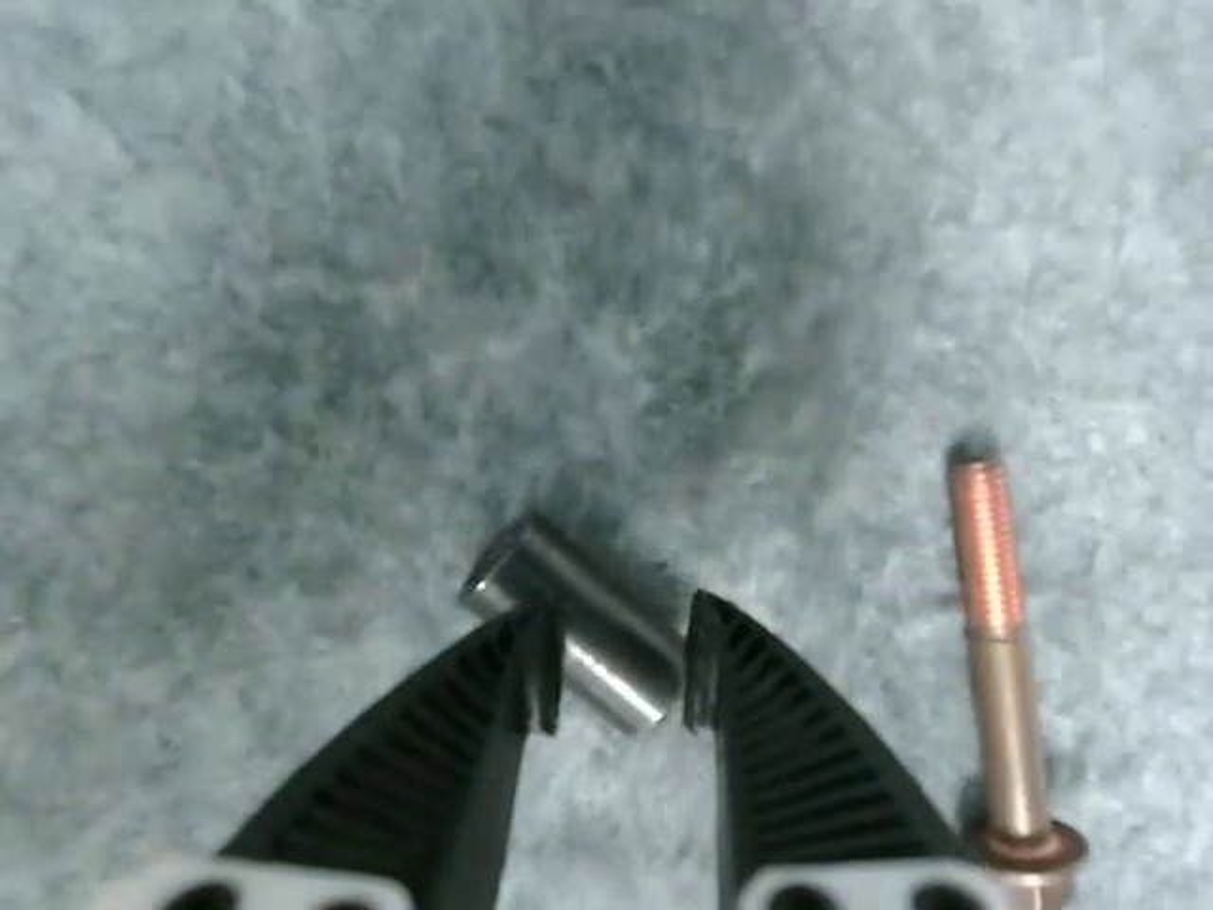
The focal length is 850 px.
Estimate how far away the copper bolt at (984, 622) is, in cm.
13.6
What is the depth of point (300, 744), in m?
0.128
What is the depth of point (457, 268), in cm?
12.6
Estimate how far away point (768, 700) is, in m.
0.102
